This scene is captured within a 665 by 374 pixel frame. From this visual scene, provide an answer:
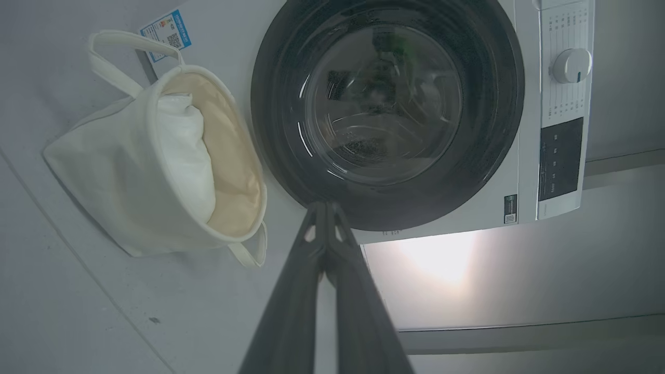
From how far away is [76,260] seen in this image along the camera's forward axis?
389 millimetres

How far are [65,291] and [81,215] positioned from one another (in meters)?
0.117

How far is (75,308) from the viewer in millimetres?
376

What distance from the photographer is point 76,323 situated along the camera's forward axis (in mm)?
373

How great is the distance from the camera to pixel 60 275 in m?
0.365

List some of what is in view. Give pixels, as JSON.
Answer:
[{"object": "round knob", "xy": [571, 65]}]

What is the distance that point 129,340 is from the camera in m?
0.444

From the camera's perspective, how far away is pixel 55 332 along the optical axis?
34.6cm

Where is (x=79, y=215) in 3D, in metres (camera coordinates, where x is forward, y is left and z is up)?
(0.404, 0.410, -0.058)

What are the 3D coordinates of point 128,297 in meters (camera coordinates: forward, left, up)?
(0.456, 0.369, -0.215)

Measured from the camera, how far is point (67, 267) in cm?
37.7

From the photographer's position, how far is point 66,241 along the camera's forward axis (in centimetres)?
38.1

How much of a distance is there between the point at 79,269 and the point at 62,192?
0.126m
